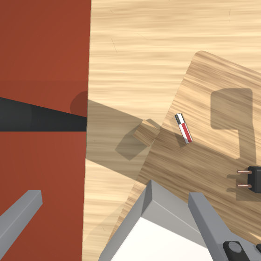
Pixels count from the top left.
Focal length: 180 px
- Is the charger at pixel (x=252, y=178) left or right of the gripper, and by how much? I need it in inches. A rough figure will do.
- 7 inches to the right
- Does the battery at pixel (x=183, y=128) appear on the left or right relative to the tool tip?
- right
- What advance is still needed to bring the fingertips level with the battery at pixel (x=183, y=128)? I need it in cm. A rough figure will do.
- 15 centimeters
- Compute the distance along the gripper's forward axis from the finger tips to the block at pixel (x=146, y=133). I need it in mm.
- 132 millimeters
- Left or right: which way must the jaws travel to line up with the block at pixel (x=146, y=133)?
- right
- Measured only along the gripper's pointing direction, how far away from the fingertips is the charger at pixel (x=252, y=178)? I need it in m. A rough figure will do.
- 0.12 meters
